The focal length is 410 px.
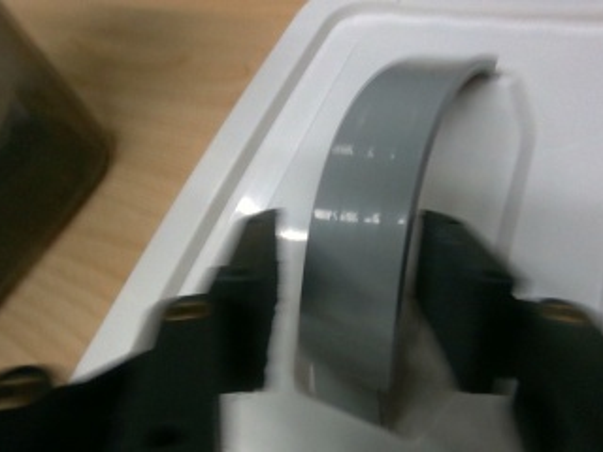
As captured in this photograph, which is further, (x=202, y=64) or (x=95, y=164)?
(x=202, y=64)

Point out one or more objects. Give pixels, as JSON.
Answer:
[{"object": "handle", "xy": [381, 142]}]

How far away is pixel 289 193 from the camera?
0.154 m

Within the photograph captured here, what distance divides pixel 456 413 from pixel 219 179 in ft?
0.382

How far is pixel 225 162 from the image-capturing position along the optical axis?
0.169 meters

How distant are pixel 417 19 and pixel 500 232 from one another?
0.366ft

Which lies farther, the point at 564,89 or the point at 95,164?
the point at 95,164

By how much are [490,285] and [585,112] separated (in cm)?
10.7

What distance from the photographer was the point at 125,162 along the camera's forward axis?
18.5 cm

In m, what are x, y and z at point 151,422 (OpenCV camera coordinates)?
(-0.018, 0.024, 0.050)

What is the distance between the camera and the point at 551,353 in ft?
0.202

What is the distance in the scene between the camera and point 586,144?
133 mm

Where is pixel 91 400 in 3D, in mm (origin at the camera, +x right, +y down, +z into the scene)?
(-32, 26, 62)

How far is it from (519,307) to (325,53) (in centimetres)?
15.2

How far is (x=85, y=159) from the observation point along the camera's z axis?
0.586 ft

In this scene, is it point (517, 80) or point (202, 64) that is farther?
point (202, 64)

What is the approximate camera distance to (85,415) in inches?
2.40

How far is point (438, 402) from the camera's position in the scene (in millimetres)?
108
